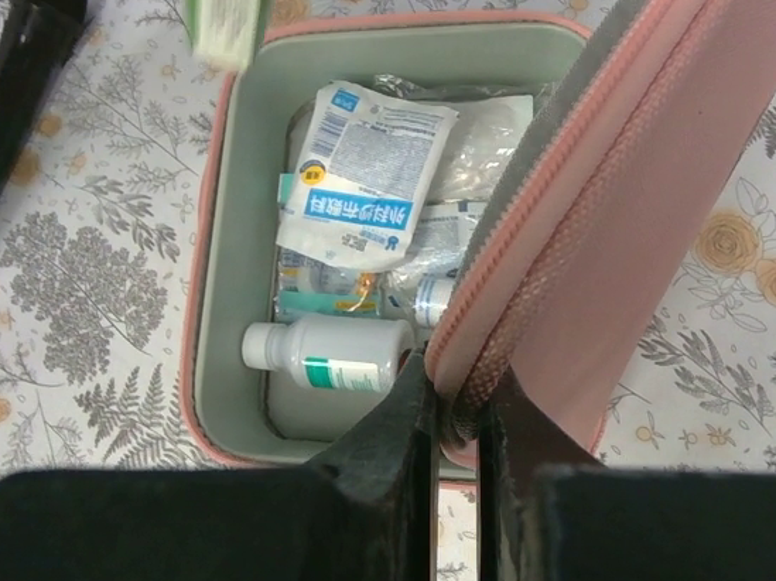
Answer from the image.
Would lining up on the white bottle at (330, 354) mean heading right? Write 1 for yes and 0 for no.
0
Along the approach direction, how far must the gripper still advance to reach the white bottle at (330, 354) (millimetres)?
113
